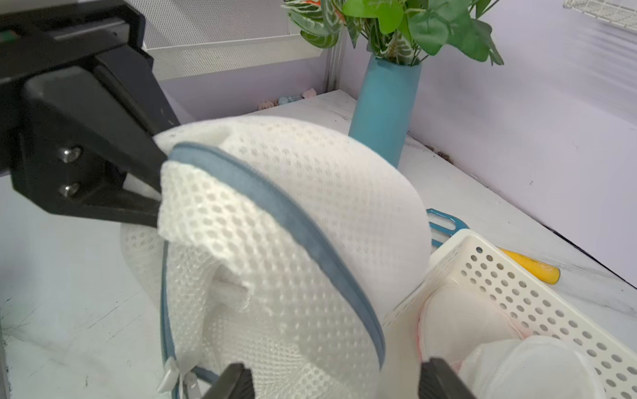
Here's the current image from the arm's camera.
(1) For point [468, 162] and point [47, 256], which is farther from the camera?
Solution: point [468, 162]
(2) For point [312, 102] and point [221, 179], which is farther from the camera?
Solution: point [312, 102]
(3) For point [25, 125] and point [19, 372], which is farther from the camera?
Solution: point [19, 372]
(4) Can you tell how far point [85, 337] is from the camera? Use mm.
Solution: 347mm
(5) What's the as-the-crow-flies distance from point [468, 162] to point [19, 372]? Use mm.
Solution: 703mm
